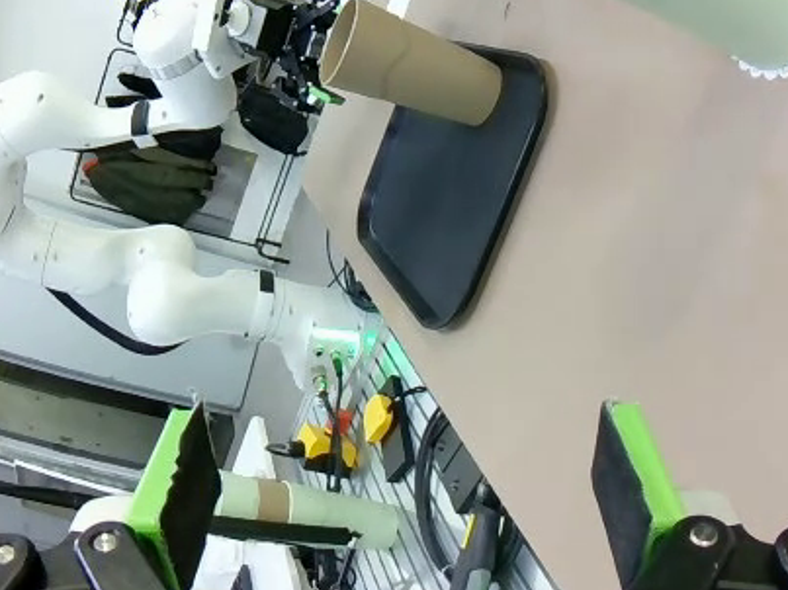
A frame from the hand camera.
**Question:** Would you say the black tray or the tan cup at (376, 55) is farther from the camera?
**Answer:** The black tray

**Question:** Can you estimate how wide the tan cup at (376, 55) actually is in inches?
**Answer:** 2.8 inches

**Question:** What's the biggest dimension of the tan cup at (376, 55) in inches?
**Answer:** 6.6 inches

**Question:** What distance is there between the black tray at (446, 180) and the tan cup at (376, 55) in inches?
**Answer:** 6.6 inches

